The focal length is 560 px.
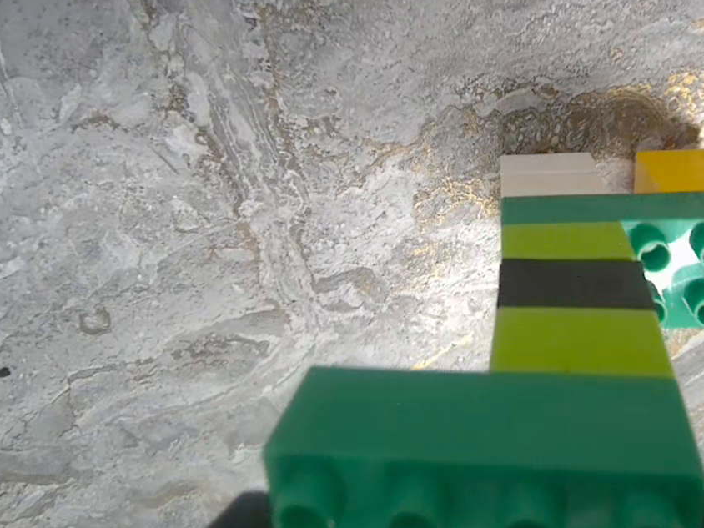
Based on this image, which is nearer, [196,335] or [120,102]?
[120,102]

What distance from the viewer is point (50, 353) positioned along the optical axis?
0.27 m

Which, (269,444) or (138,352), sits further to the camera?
(138,352)

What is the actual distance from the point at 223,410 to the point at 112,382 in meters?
0.05

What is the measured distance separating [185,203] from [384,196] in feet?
0.24

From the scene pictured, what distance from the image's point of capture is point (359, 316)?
0.24 metres

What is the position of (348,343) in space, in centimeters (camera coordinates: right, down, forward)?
(0.1, 3.0, 24.6)

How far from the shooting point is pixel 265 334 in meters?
0.25

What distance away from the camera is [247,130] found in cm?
21.2

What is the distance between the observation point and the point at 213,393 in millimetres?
268

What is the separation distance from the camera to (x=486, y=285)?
222 millimetres

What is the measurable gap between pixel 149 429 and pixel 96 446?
0.089 ft

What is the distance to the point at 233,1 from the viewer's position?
0.631 ft

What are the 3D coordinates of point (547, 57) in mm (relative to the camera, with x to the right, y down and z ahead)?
(67, -66, 179)

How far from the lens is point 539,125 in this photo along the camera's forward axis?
19.0 cm

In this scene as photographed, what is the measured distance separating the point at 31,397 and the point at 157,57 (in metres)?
0.16

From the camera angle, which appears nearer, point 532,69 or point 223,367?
point 532,69
